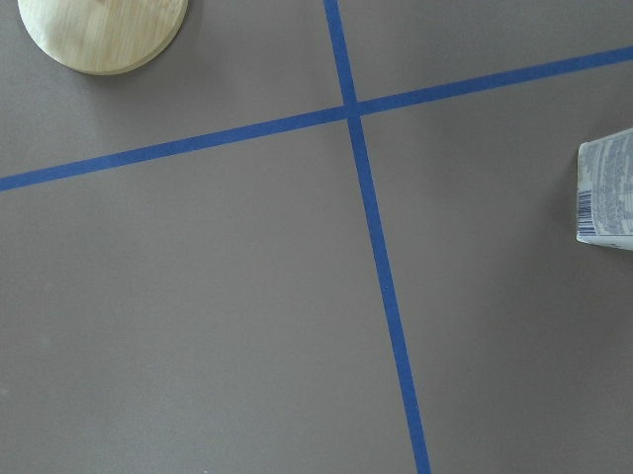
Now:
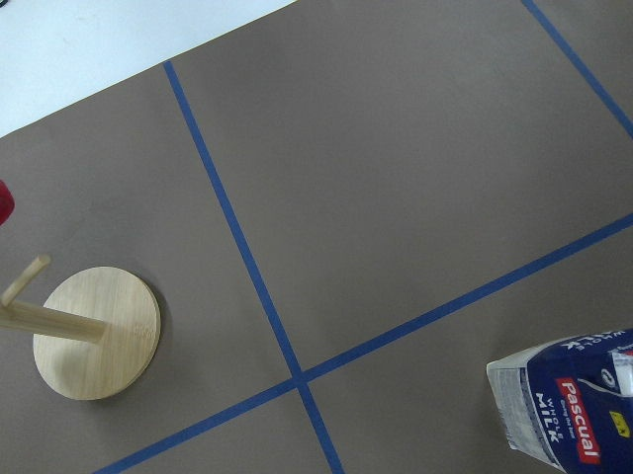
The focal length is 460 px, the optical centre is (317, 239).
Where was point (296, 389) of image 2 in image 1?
[345, 120]
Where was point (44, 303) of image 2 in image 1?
out of view
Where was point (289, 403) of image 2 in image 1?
[333, 134]
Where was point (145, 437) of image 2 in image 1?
[151, 134]
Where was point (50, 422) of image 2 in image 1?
[34, 91]
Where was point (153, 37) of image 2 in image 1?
out of view
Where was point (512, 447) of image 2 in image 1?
[581, 239]
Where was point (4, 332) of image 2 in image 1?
out of view
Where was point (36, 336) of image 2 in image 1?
out of view
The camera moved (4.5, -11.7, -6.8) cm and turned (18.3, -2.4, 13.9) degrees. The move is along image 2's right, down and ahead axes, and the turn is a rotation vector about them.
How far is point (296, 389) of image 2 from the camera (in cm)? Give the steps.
Match in image 1: (345, 120)
Lens distortion: small
Without the rotation = (345, 120) rotated by (-18.3, 2.4, -13.9) degrees = (352, 263)
Parallax in y = 263 - 389 = -126 px
Pixels from centre = 263 - 239 = 24 px
Depth = (focal length × move down - pixels from centre × move ahead) / parallax = (460 × (-11.7) - 24 × (-6.8)) / (-126) = (-5382 - (-163.2)) / (-126) = -5218.8 / (-126) = 41.4 cm
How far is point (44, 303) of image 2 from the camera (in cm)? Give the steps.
Match in image 1: out of view, so can't triangulate
Estimated depth ≈ 46.5 cm
